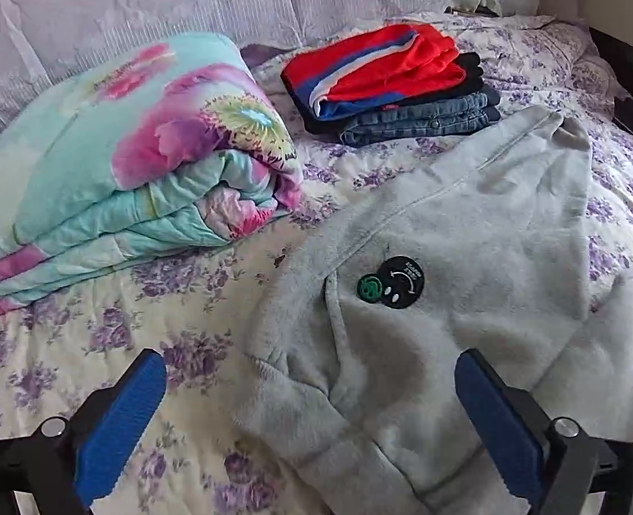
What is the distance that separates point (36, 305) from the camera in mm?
274

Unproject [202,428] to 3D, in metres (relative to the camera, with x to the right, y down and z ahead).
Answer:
(-0.074, 0.112, 0.205)

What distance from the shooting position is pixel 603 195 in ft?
1.18

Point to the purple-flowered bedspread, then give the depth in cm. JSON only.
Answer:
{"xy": [175, 459], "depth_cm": 19.0}

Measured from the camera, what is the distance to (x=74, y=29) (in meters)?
0.40

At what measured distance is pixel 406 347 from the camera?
23.2 cm

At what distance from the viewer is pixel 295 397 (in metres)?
0.21

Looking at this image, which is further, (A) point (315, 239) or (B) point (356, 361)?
(A) point (315, 239)

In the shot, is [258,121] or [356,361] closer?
[356,361]

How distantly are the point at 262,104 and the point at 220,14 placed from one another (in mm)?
363

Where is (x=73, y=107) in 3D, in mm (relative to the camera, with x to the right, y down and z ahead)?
(-316, -196, 352)

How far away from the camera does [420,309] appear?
253 mm

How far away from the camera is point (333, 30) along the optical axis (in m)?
0.60

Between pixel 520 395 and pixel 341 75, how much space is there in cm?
43.6

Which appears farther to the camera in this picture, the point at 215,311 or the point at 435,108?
the point at 435,108

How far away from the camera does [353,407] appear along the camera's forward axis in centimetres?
20.8

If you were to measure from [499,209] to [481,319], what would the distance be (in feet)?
0.55

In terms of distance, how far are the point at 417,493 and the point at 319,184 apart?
310 mm
